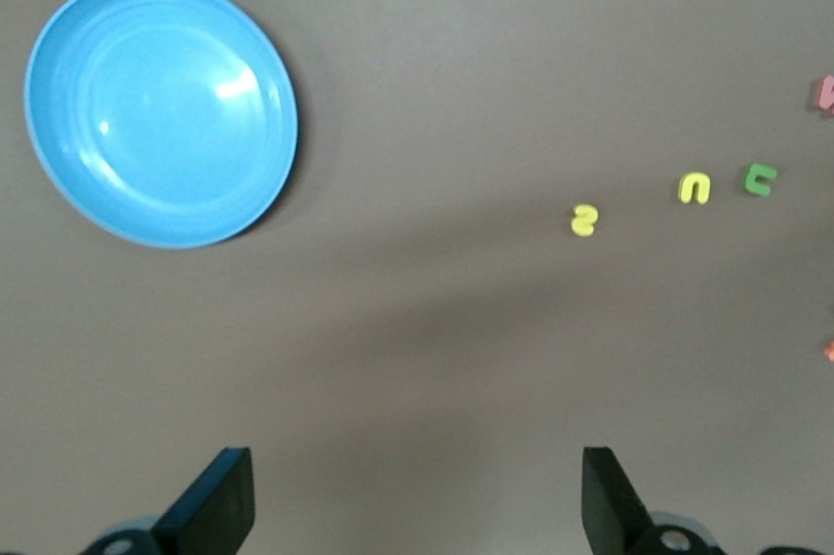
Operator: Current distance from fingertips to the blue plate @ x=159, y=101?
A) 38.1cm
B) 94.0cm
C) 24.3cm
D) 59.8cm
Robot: A
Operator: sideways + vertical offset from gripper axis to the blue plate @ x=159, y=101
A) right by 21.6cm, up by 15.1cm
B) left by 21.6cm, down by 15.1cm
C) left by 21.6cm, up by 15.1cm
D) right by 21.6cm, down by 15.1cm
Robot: C
